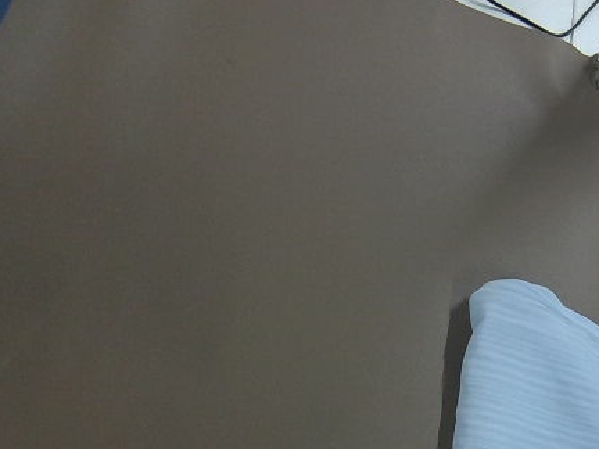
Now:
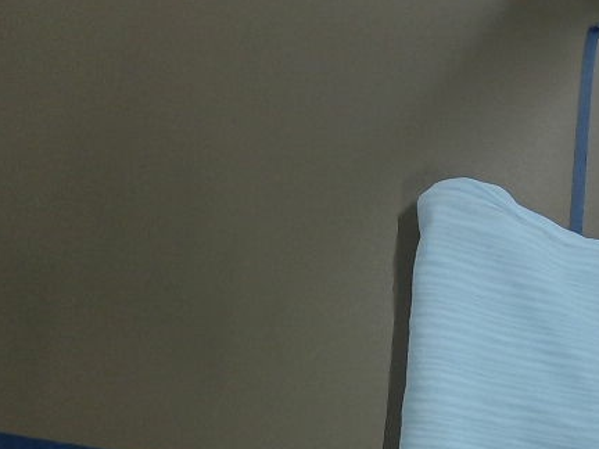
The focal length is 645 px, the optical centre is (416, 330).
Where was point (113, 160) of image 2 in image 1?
[190, 278]
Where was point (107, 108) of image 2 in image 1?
[186, 229]
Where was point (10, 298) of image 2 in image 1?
[96, 412]
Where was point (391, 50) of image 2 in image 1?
[442, 164]
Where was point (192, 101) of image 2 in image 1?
[261, 220]
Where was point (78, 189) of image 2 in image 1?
[159, 306]
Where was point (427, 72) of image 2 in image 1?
[475, 184]
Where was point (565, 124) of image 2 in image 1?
out of view
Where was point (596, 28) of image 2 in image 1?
out of view
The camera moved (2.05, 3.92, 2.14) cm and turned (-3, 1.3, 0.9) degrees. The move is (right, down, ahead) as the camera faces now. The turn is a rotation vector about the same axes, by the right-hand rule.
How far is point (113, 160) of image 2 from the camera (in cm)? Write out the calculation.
Match in image 1: (190, 278)
Lens distortion: small
Corrected for the turn = (190, 278) rotated by (3, -1.3, -0.9) degrees = (171, 247)
Shift in y = 247 - 160 = 87 px
Pixels from centre = 247 - 330 = -83 px
Depth = (focal length * move down - pixels from centre * move ahead) / shift = (645 * 3.92 - (-83) * 2.14) / 87 = (2528.4 - (-177.62)) / 87 = 2706.02 / 87 = 31.1 cm
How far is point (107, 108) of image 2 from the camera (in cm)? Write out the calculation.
Match in image 1: (186, 229)
Lens distortion: small
Corrected for the turn = (186, 229) rotated by (3, -1.3, -0.9) degrees = (165, 197)
Shift in y = 197 - 108 = 89 px
Pixels from centre = 197 - 330 = -133 px
Depth = (focal length * move down - pixels from centre * move ahead) / shift = (645 * 3.92 - (-133) * 2.14) / 89 = (2528.4 - (-284.62)) / 89 = 2813.02 / 89 = 31.6 cm
